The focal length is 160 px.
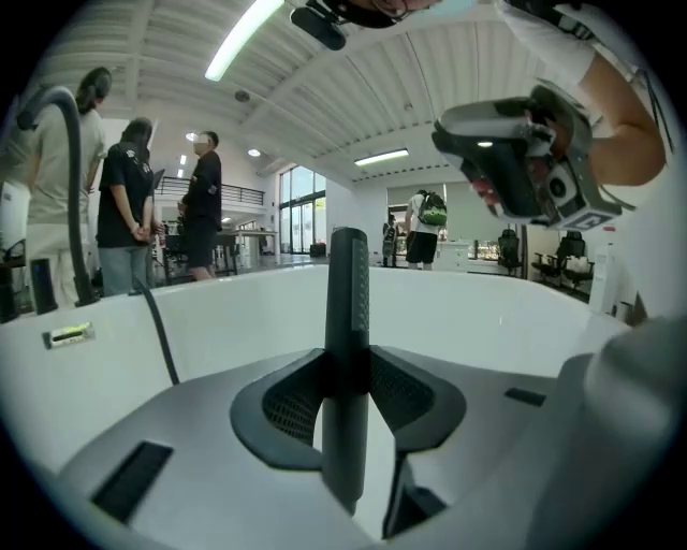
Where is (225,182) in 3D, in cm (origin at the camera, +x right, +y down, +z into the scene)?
(-351.5, -271.0, 384.3)

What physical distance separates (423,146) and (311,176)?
330.7 centimetres

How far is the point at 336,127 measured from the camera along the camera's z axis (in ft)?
7.467

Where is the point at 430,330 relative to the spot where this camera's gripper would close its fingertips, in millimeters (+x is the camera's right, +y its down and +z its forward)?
(240, 111, 303)

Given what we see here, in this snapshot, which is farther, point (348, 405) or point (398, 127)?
point (398, 127)

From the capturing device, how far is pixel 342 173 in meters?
4.189

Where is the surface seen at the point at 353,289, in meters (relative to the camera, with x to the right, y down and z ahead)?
(0.007, 0.012, 0.109)

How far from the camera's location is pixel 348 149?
2996mm

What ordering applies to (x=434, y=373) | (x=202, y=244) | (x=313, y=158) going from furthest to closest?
(x=313, y=158) > (x=202, y=244) > (x=434, y=373)

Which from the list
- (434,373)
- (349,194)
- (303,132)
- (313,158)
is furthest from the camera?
(349,194)

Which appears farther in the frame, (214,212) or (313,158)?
(313,158)

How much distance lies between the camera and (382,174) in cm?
420.2

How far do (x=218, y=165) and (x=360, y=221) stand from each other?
421.3cm

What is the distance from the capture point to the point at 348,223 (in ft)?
15.958

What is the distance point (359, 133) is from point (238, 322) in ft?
11.481

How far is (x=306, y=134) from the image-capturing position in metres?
2.445

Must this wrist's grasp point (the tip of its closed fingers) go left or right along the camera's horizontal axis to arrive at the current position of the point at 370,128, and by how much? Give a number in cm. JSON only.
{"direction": "right", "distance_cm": 48.1}

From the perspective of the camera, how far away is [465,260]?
2.994 metres

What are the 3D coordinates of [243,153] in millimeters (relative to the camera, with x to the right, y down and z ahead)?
(-3169, -3780, 3935)

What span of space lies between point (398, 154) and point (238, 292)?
3.707m

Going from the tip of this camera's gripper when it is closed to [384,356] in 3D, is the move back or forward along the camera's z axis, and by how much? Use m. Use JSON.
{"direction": "back", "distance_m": 0.019}

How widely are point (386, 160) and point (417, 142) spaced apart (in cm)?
98.9

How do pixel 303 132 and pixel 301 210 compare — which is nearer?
pixel 303 132

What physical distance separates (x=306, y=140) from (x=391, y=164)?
7.320 ft

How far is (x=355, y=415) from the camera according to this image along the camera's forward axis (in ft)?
0.304

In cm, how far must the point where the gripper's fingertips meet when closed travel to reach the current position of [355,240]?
7.8

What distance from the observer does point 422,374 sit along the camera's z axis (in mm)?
67
